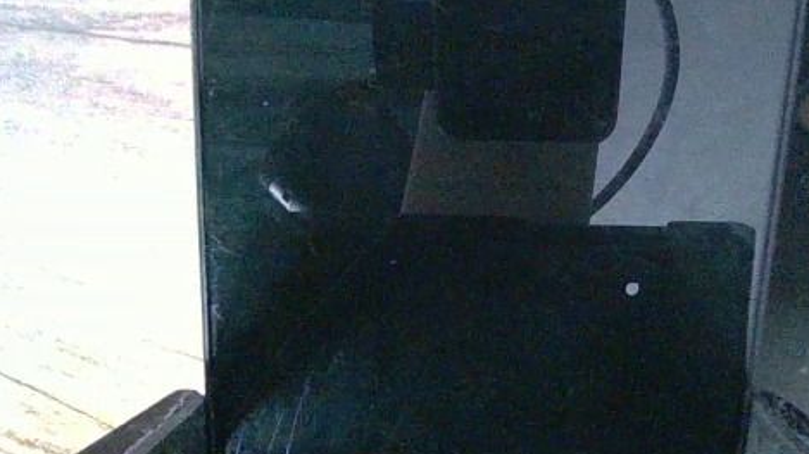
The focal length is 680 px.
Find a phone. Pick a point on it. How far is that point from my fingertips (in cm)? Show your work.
Where the fingertips would meet: pixel (473, 432), depth ≈ 9.5 cm
Phone: pixel (494, 87), depth ≈ 7.7 cm
Forward = object depth − fingertip depth = 7.7 − 9.5 = -1.8 cm
Right of the fingertips ≈ 0.2 cm
Down from the fingertips ≈ -4.6 cm
Total distance = √(forward² + right² + down²) = √((-1.8)² + 0.2² + (-4.6)²) = 4.9 cm
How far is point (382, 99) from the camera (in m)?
0.08
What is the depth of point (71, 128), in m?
0.22
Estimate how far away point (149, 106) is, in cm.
20.0
